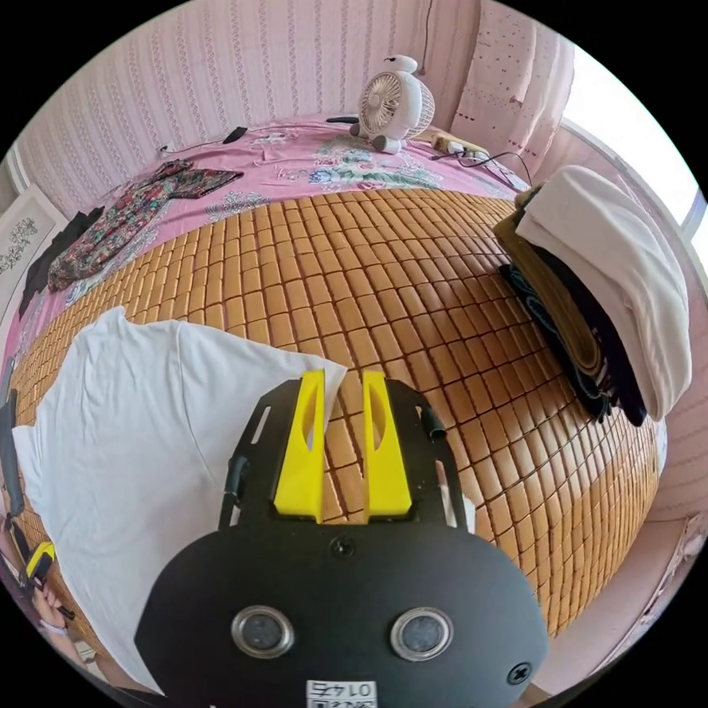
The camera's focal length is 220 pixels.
* **the spot at (301, 221) depth estimate (cm):** 26.6
* **Euclidean distance the spot at (350, 191) to the spot at (354, 352) (cm):** 28.7
* **3D distance between the spot at (174, 513) and the spot at (526, 389) (cm):** 34.3
* **Euclidean the spot at (521, 528)–the spot at (218, 213) (cm):** 55.3
* **range to the spot at (521, 528) (cm):** 12.6
* **distance from camera to the spot at (218, 213) (cm):** 28.4
